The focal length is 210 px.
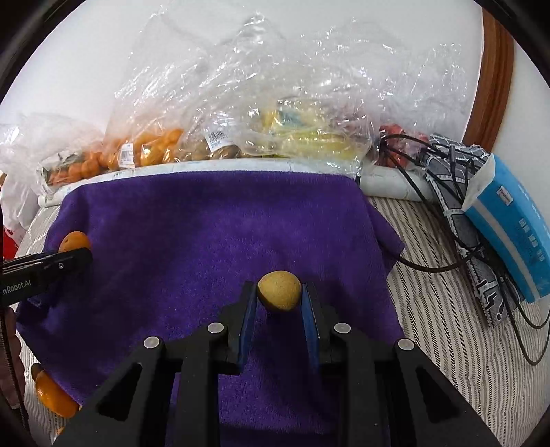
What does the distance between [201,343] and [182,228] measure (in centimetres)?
13.3

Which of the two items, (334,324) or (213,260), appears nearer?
(334,324)

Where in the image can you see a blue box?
[508,227]

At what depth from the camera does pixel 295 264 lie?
5.94 inches

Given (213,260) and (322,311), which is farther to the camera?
(213,260)

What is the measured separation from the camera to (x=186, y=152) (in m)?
0.221

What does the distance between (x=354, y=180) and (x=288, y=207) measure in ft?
0.200

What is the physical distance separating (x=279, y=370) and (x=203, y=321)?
5.9 cm

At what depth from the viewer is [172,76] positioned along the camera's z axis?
206mm

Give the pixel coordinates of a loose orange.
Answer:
(52, 395)

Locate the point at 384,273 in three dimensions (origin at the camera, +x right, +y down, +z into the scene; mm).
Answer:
(62, 23, 112)

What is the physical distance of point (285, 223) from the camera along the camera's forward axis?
174mm

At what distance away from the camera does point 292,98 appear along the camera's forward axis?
202 millimetres

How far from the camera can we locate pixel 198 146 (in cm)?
21.9

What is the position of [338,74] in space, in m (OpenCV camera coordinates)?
(0.068, -0.184, 0.186)

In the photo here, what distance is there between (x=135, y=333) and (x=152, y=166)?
177mm

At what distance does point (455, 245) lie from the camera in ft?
0.499

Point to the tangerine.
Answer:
(74, 241)

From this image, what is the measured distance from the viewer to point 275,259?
0.507 feet

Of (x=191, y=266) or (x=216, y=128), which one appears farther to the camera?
(x=216, y=128)

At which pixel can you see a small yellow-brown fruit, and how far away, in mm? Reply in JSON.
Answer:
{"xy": [279, 290], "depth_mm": 111}
